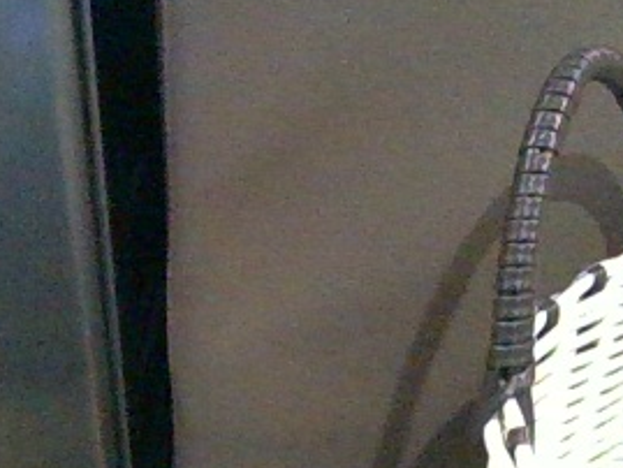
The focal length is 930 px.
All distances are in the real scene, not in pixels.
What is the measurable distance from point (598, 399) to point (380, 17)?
170 millimetres

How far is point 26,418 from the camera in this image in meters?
0.41

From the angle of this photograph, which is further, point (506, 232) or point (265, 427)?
point (265, 427)

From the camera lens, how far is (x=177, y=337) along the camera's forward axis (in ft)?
1.39

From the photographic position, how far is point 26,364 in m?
0.39

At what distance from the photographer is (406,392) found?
17.21 inches

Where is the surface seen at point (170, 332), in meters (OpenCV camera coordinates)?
(-0.066, 0.046, 0.423)

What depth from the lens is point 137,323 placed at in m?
0.42

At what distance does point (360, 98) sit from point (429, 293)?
0.10 m

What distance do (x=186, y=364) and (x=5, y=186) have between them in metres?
0.13

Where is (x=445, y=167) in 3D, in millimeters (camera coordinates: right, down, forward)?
(53, -26, 383)

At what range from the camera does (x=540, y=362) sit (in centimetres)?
31.0

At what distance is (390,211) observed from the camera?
1.284 ft

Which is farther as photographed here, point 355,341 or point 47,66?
point 355,341

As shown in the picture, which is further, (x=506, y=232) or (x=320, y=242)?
(x=320, y=242)

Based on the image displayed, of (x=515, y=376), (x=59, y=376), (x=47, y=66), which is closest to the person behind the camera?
(x=515, y=376)

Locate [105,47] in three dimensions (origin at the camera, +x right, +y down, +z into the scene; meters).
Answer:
(-0.080, -0.072, 0.354)

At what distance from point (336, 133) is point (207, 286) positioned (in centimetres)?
9.1

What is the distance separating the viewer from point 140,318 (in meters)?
0.42

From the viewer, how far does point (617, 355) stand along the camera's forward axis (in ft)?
1.20

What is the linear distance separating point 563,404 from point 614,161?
0.11 meters

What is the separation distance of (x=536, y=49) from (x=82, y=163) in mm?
177

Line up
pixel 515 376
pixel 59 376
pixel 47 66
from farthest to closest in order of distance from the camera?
pixel 59 376 > pixel 47 66 > pixel 515 376
